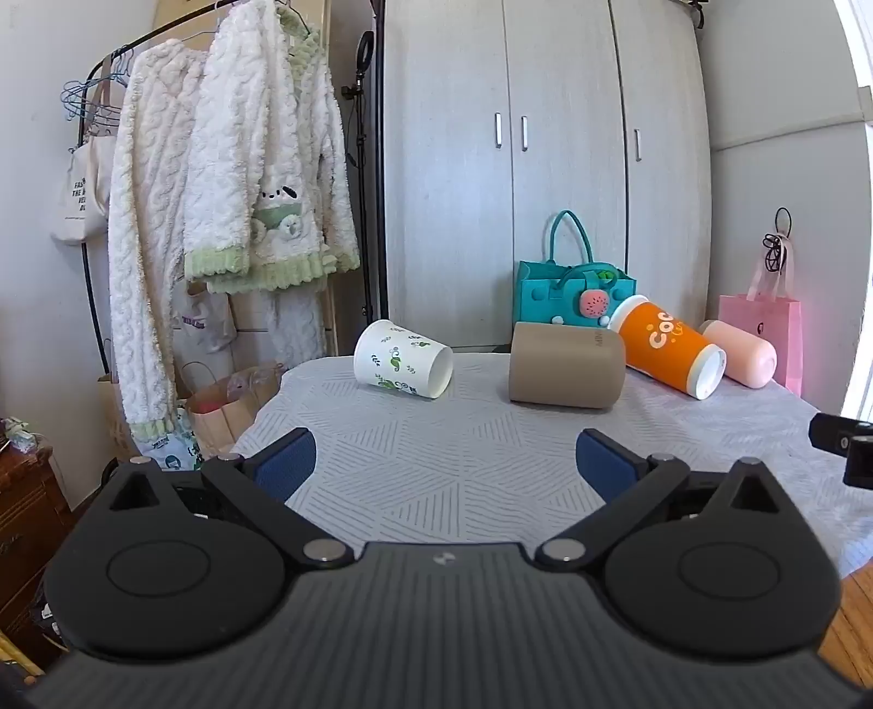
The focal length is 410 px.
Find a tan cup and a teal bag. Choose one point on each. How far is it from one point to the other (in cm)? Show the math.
Tan cup: pixel (559, 365), depth ≈ 34.3 cm
Teal bag: pixel (550, 291), depth ≈ 89.9 cm
Difference across the image ≈ 19.3 cm
Depth difference = 89.9 - 34.3 = 55.6 cm
Distance = √(difference across the image² + depth difference²) = √(19.3² + 55.6²) = 58.9 cm
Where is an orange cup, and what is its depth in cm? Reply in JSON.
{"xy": [662, 346], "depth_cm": 39.1}
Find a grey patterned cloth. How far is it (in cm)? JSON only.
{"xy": [468, 463], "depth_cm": 28.3}
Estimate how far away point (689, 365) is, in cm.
35.8
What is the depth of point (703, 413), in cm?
33.5
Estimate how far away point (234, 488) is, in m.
0.075
